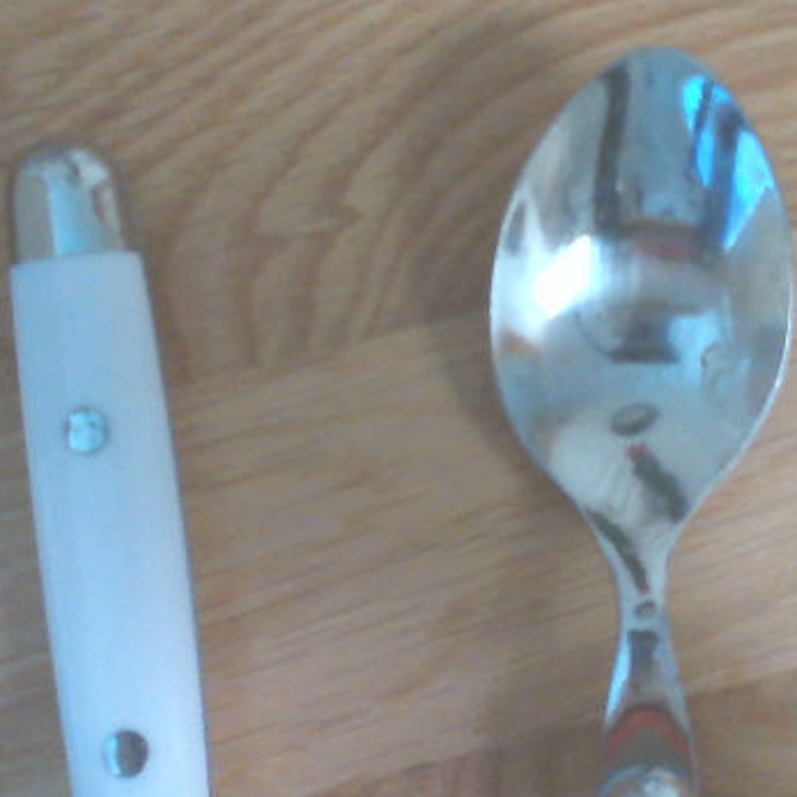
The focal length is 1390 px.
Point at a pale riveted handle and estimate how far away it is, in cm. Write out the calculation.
Pixel: (104, 559)
Edge pixels: (37, 548), (185, 530)
Apparent size = √((185 − 37)² + (548 − 530)²) = 149 px
Physical size ≈ 1.6 cm
Distance = focal length × physical size / apparent size = 1390 × 1.6 / 149 = 14.9 cm
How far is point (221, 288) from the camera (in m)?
0.168
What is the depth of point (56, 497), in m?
0.149
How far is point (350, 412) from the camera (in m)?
0.167
